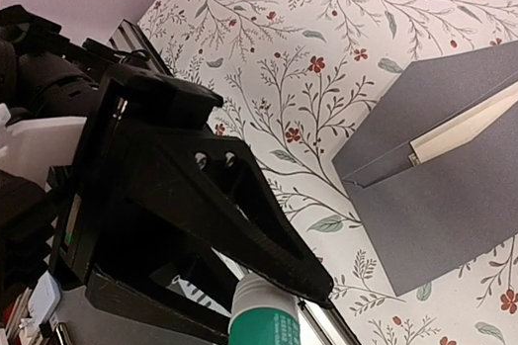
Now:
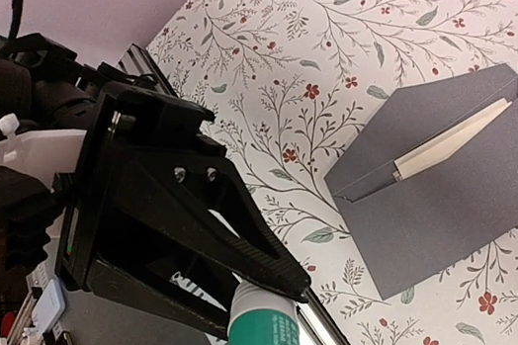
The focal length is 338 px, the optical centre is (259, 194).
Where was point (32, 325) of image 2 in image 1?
[28, 316]
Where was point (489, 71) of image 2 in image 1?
[513, 46]
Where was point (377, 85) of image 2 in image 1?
[389, 58]
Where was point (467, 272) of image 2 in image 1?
[489, 267]
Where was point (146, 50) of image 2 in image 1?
[138, 26]
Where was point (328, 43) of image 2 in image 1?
[334, 13]
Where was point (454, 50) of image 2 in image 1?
[473, 22]
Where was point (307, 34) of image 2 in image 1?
[311, 2]
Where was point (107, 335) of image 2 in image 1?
[103, 327]
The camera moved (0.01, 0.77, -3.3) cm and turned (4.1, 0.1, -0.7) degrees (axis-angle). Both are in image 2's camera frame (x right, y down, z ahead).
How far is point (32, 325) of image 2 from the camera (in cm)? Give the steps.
In image 1: (28, 316)
Lens distortion: too large to triangulate
Depth by eye: about 60.9 cm
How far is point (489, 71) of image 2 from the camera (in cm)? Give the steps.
In image 1: (513, 46)
Lens distortion: too large to triangulate
Depth by eye: about 25.4 cm
